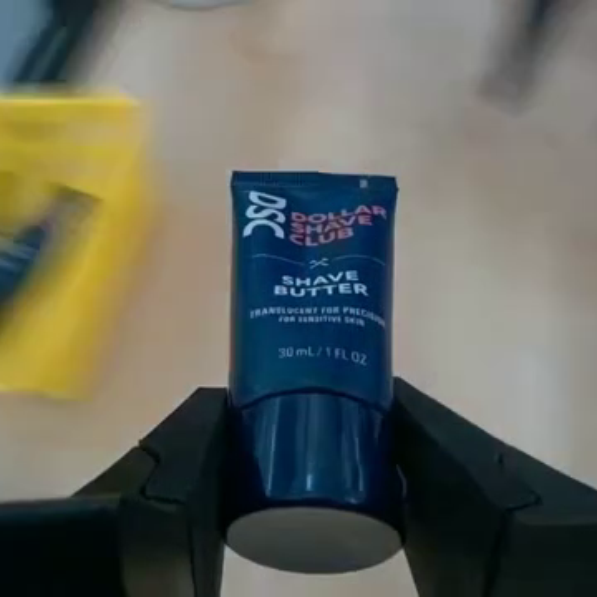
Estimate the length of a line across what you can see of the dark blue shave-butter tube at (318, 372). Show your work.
Physical size ≈ 2.7 cm
Endpoints: (229, 372), (392, 372)
Apparent size = 392 - 229 = 163 px
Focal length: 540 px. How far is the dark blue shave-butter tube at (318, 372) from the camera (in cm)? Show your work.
Distance = focal length × physical size / apparent size = 540 × 2.7 / 163 = 8.9 cm
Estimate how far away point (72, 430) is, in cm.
23.7
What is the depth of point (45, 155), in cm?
30.8
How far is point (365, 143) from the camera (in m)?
0.282
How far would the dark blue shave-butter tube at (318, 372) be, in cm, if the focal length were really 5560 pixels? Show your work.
Distance = focal length × physical size / apparent size = 5560 × 2.7 / 163 = 92.1 cm
